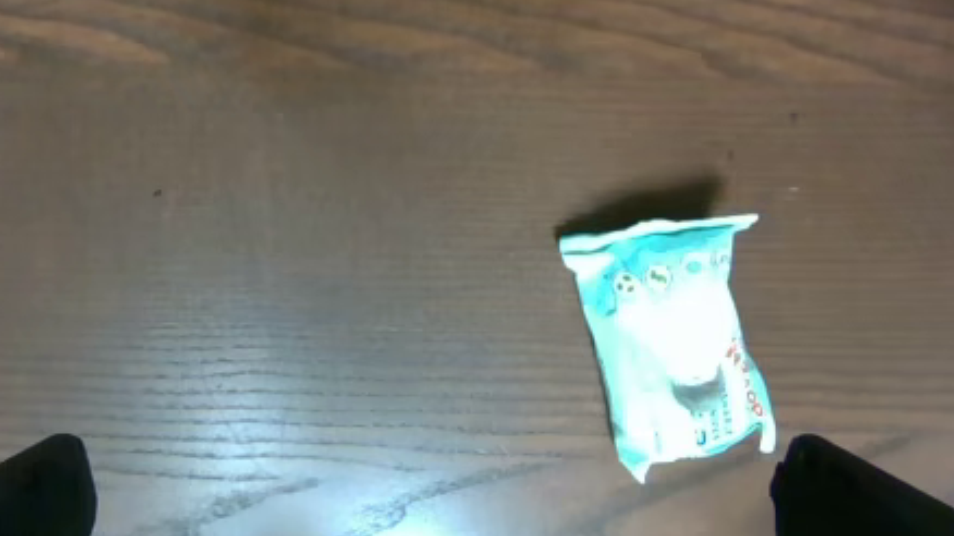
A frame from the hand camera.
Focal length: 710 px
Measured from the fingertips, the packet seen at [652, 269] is 243 millimetres away.
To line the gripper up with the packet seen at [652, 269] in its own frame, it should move 100 millimetres right and 83 millimetres down.
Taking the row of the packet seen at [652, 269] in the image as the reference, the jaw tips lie below it.
